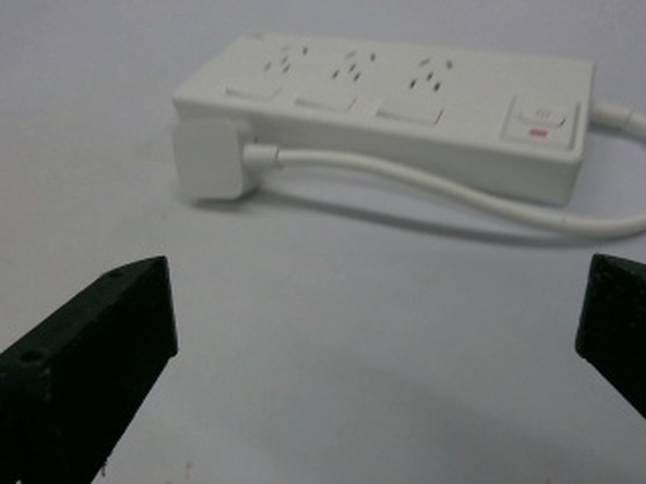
Comparing how far point [184, 275] and point [406, 396] are from the camera, the farther is point [184, 275].
Point [509, 95] sits twenty-one centimetres from the camera.
As for point [350, 99] and point [138, 370], the farther away is point [350, 99].
The distance from the camera to point [233, 83] is twenty-five centimetres.
Point [406, 396] and point [233, 83] sit about nineteen centimetres from each other.
